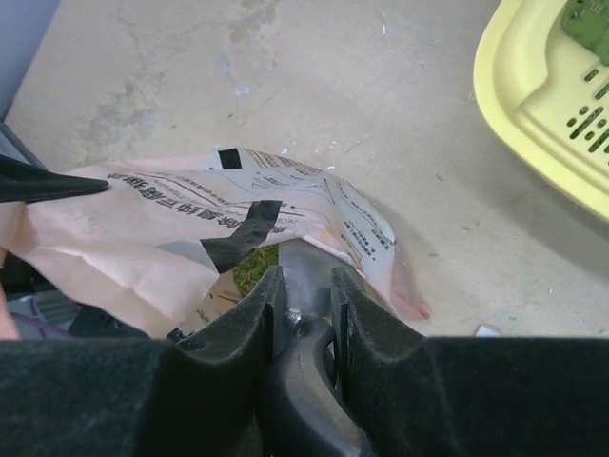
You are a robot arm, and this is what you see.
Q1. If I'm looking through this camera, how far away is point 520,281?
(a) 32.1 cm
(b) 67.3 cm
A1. (a) 32.1 cm

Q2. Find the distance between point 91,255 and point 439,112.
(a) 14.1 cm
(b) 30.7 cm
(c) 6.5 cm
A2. (b) 30.7 cm

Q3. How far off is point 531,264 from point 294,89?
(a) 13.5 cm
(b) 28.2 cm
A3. (b) 28.2 cm

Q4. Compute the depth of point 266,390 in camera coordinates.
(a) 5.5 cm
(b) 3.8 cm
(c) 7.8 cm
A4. (c) 7.8 cm

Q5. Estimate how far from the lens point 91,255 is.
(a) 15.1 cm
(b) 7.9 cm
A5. (a) 15.1 cm

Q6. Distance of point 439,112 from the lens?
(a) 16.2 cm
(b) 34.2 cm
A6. (b) 34.2 cm

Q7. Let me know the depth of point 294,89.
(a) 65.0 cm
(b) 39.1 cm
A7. (b) 39.1 cm

